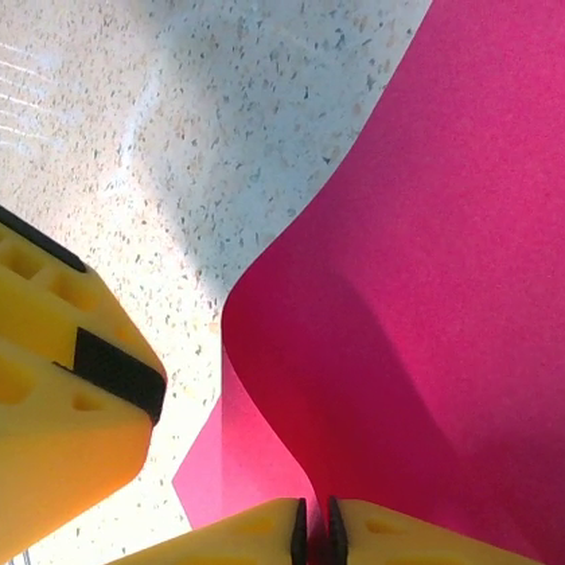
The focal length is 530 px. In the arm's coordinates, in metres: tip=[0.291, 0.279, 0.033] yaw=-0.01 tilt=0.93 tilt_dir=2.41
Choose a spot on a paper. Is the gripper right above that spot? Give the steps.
Paper: at (523, 269)
Where the gripper would land: (317, 523)
Error right in the picture ≈ 0.029 m
Error up in the picture ≈ 0.044 m
Picture right, in the arm's axes = (cos(yaw), sin(yaw)) = (cos(-0.01), sin(-0.01)) = (1.000, -0.010)
Picture up, in the arm's axes = (-sin(yaw), cos(yaw)) = (0.010, 1.000)
Move = error right * picture right + error up * picture up = 0.029 * (1.000, -0.010) + 0.044 * (0.010, 1.000) = (0.029, 0.044) m
Goal = tip + move = (0.291, 0.279) + (0.029, 0.044) = (0.320, 0.323) m
Distance to move = sqrt(0.029^2 + 0.044^2) = 0.053 m
Lined up (within 0.02 m)? 0.053 >= 0.02, so no
